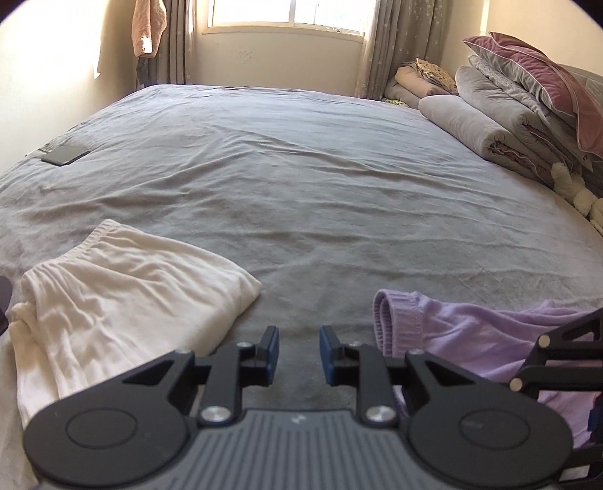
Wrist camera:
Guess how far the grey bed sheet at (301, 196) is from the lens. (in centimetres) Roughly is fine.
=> 35 centimeters
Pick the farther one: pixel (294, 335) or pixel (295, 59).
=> pixel (295, 59)
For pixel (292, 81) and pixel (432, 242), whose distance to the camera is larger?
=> pixel (292, 81)
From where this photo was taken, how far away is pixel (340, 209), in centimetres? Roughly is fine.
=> 33 centimeters
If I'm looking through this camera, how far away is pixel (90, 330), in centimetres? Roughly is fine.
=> 15 centimeters
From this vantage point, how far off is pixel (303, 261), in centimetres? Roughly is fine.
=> 25 centimeters
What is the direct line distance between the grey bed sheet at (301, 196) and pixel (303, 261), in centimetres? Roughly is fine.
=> 13 centimeters
